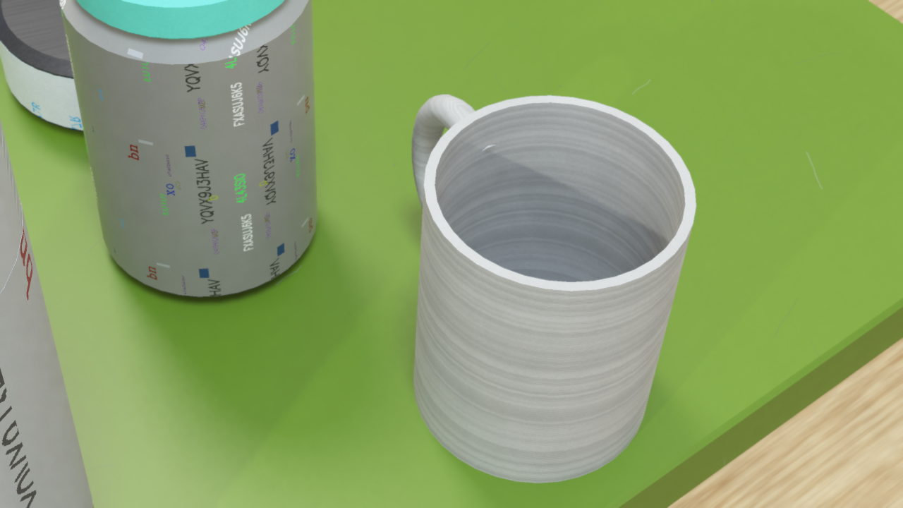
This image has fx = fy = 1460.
How far away from the viewer does the spot at x=621, y=422 sit? Tell me briefly.
The spot at x=621, y=422 lies at roughly 44.8 centimetres from the camera.
How much distance lies between the spot at x=630, y=191 and the mug @ x=529, y=339, point to point? Tell me briefly.
distance from the spot at x=630, y=191 to the mug @ x=529, y=339 is roughly 7.1 centimetres
Report the depth value at the mug @ x=529, y=339. Tell me briefly.
Looking through the camera, the mug @ x=529, y=339 is about 40.5 centimetres away.
Give the depth of the spot at x=868, y=389 relative to the camera. Tell me briefly.
In this image, the depth of the spot at x=868, y=389 is roughly 153.0 centimetres.
Calculate the distance from the spot at x=142, y=13 to the spot at x=621, y=422. Tell me briefly.
As the crow flies, the spot at x=142, y=13 to the spot at x=621, y=422 is 18.7 centimetres.
